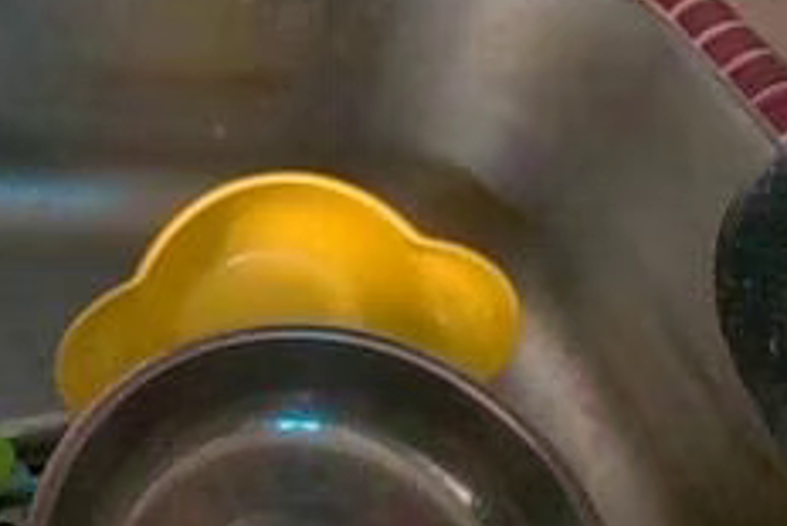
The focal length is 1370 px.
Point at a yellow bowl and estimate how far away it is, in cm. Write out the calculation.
Pixel: (286, 276)
Edges: (96, 298), (499, 268)
Size in pixels = sqrt((499 - 96)**2 + (298 - 268)**2) = 404 px
Real size ~ 12.8 cm
Distance = focal length * real size / size in pixels = 1370 * 12.8 / 404 = 43.4 cm
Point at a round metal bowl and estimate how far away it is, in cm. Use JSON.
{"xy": [320, 500], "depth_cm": 40.0}
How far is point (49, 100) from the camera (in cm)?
50.8
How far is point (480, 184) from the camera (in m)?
0.512
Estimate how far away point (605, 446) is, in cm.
44.4
